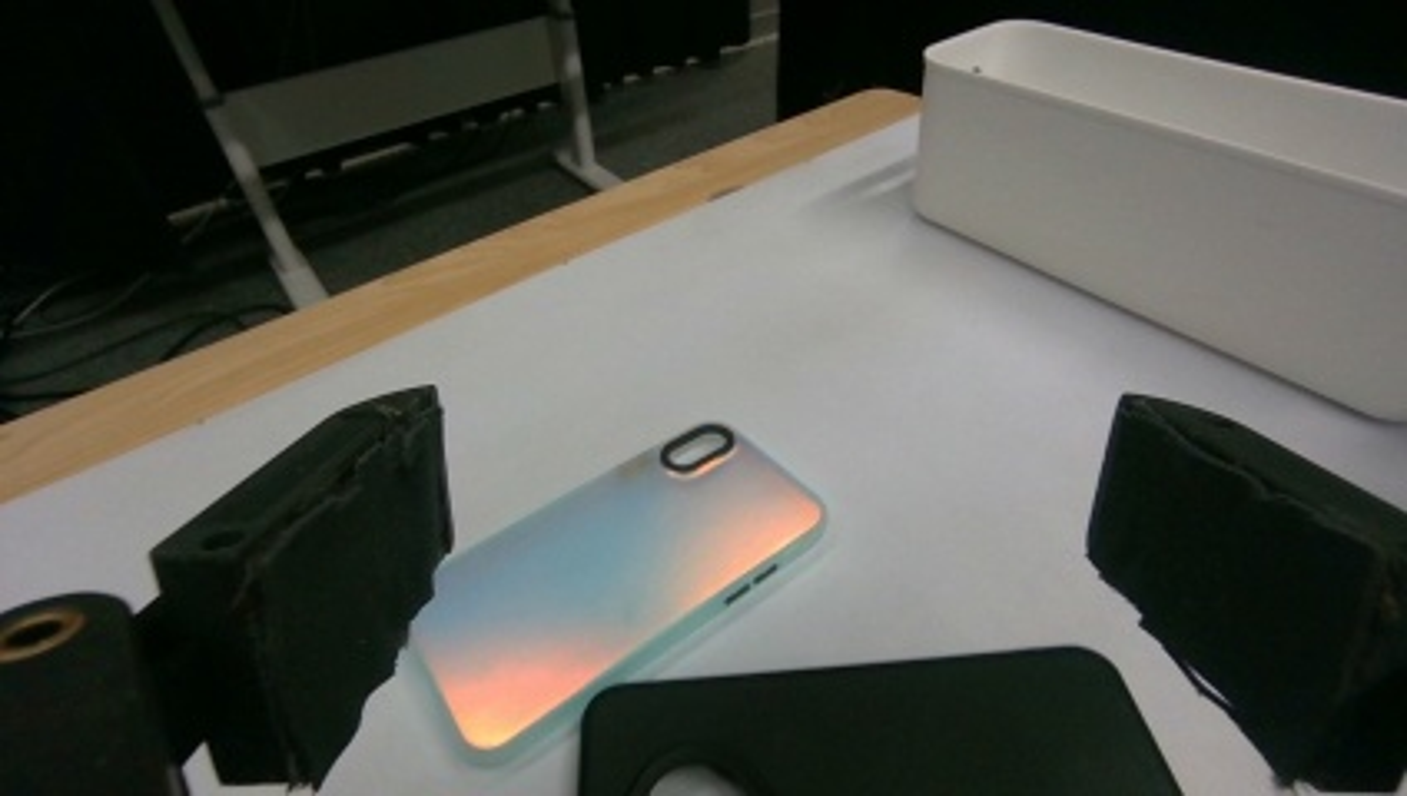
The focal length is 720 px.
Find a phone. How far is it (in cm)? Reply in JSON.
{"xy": [569, 598], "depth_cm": 25.2}
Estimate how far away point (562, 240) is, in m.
0.481
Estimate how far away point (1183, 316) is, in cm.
33.8
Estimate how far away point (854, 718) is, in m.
0.210
